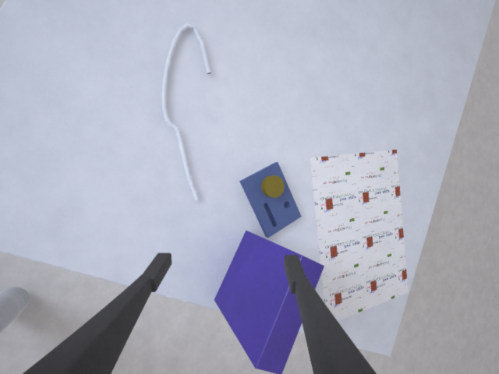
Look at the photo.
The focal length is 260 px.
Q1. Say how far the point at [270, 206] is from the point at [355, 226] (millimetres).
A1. 188

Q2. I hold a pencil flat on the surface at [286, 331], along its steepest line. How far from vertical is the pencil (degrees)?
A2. 90

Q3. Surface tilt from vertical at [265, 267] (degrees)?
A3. 0

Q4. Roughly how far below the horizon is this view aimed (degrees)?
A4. 68

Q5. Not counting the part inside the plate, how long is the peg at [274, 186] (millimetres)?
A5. 11

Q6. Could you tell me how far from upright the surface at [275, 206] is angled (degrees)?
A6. 90

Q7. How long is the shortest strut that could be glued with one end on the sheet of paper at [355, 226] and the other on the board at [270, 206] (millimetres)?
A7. 35

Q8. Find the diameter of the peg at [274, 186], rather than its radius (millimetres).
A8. 34

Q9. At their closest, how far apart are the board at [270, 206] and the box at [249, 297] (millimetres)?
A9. 6

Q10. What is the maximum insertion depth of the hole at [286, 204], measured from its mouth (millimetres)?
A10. 7

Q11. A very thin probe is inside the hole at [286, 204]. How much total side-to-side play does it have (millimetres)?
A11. 11

